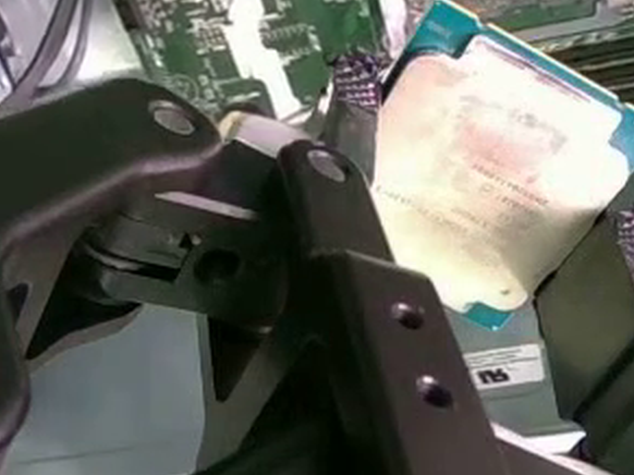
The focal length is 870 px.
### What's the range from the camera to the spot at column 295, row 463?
2.9 in

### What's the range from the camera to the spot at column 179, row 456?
10.0 in

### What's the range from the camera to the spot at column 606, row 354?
5.0 in

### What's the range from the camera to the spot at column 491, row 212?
5.7 in

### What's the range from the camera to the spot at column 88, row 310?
4.0 in

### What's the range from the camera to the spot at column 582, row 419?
5.1 in

